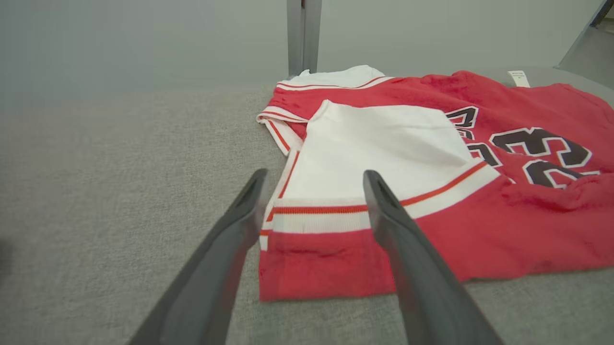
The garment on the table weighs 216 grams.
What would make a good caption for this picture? Gripper reaching toward a rumpled jersey
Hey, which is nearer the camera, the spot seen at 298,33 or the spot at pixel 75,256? the spot at pixel 75,256
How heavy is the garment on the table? 216 grams
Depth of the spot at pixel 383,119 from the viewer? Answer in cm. 18.6 cm
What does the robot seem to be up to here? It seems to be handling a piece of clothing, perhaps to fold it or spread it out.
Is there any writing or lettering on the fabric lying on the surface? Yes, there are large dark characters with white outlines on it.
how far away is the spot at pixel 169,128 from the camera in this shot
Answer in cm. 21.9 cm
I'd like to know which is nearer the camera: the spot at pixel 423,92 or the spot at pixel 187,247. the spot at pixel 187,247
